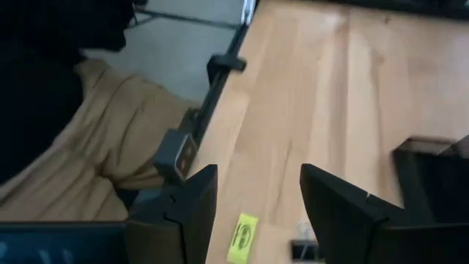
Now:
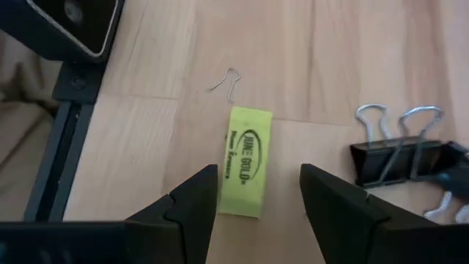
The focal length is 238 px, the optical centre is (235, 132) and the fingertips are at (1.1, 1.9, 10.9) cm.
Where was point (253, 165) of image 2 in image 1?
[245, 241]
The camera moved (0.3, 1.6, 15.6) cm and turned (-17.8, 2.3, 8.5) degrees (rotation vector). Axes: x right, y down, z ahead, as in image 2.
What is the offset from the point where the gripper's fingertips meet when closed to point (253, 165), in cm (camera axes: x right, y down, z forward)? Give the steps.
In image 1: (245, 241)
Lens distortion: small
Corrected for the turn = (245, 241) rotated by (17.8, -2.3, -8.5) degrees = (244, 159)
Disparity in x = 244 - 253 = -9 px, too small to triangulate
Estimated depth ~ 11.2 cm
Right of the camera = (x - centre x) * depth / focal length = (253 - 235) * 11.2 / 238 = 0.8 cm
Down from the camera = (y - centre y) * depth / focal length = (165 - 132) * 11.2 / 238 = 1.6 cm
Offset = (right, down, depth) - fingertips = (0.8, 1.6, 11.2) - (1.1, 1.9, 10.9) = (-0.3, -0.3, 0.3) cm
Between the fingers? yes
